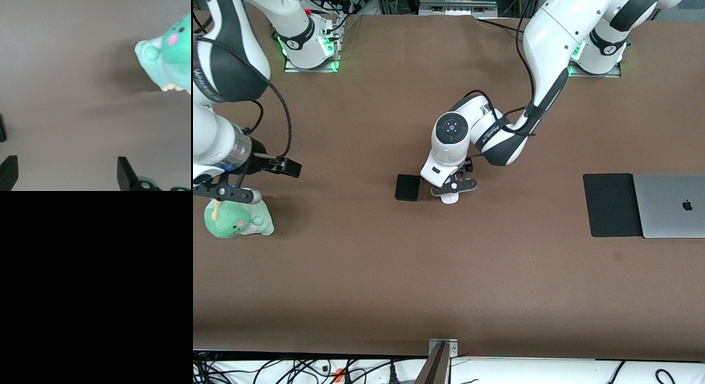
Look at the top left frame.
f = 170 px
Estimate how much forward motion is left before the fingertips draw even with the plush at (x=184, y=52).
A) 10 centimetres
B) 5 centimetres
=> A) 10 centimetres
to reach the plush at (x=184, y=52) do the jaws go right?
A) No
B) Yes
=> B) Yes
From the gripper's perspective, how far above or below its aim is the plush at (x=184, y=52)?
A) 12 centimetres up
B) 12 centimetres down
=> A) 12 centimetres up
